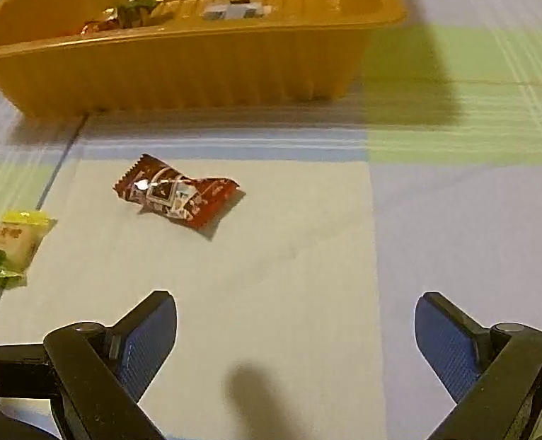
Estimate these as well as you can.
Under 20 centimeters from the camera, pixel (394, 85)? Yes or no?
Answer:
no
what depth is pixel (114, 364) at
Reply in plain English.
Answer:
Depth: 9.4 centimeters.
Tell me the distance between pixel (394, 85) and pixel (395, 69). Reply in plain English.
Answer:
Close to 1.9 centimeters.
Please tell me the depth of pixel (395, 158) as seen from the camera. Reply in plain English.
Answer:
Maybe 26.0 centimeters.
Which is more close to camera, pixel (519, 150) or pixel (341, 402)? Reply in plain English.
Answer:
Pixel (341, 402), it seems.
